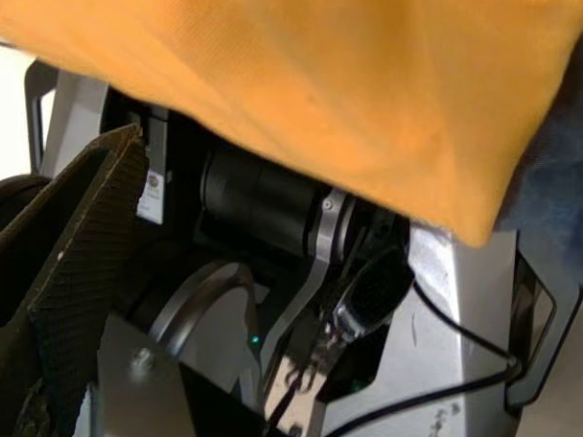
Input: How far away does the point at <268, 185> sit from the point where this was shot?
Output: Approximately 59.3 centimetres
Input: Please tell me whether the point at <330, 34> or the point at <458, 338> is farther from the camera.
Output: The point at <458, 338>
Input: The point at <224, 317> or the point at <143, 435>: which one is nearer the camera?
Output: The point at <143, 435>
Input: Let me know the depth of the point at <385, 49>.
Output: Approximately 10.2 centimetres
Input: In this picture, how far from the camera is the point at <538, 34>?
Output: Approximately 8.1 centimetres
